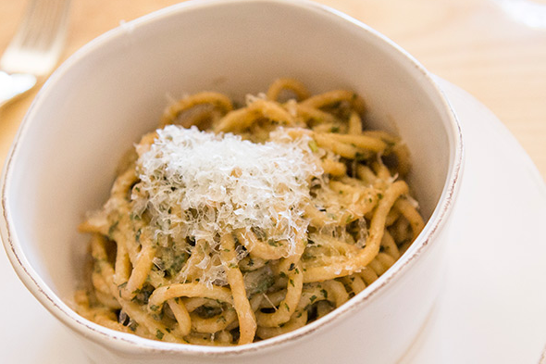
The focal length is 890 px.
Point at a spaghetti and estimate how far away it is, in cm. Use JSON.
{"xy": [247, 218], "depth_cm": 28.7}
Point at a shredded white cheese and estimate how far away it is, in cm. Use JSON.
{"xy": [227, 184], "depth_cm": 29.2}
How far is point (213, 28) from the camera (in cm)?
32.6
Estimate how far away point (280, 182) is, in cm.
29.4
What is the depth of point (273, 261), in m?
0.298
